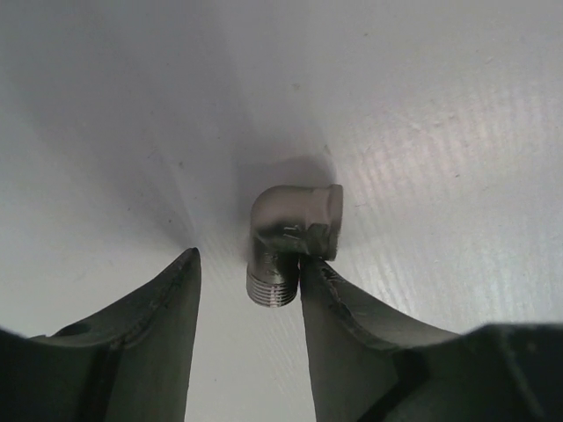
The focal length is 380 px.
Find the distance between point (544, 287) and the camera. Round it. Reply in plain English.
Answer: The distance between the lens and point (544, 287) is 16 cm.
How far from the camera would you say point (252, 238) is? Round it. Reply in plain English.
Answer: The picture puts point (252, 238) at a depth of 14 cm.
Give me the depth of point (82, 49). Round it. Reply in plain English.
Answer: Point (82, 49) has a depth from the camera of 11 cm.
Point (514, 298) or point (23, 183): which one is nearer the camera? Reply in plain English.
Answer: In the depth comparison of point (514, 298) and point (23, 183), the closer one is point (23, 183).
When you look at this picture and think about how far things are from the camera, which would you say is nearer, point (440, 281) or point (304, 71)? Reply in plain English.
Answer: Checking point (440, 281) against point (304, 71), the one with less depth is point (304, 71).
